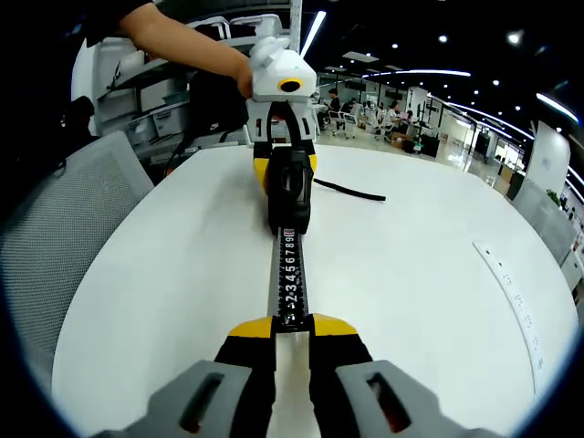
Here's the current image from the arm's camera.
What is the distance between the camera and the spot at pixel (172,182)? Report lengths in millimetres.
329 mm

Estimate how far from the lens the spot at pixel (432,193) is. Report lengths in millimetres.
338 mm

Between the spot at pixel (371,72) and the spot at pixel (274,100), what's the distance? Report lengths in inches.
254.3 in

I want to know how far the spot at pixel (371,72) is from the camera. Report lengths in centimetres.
417.0 cm

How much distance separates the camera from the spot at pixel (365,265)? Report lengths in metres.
0.187 m

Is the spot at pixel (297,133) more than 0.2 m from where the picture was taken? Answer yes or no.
yes

